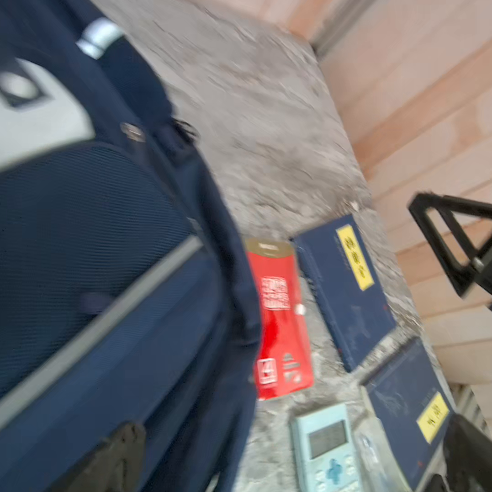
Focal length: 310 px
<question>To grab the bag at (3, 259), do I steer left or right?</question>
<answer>left</answer>
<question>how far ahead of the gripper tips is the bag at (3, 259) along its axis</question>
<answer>0.099 m</answer>
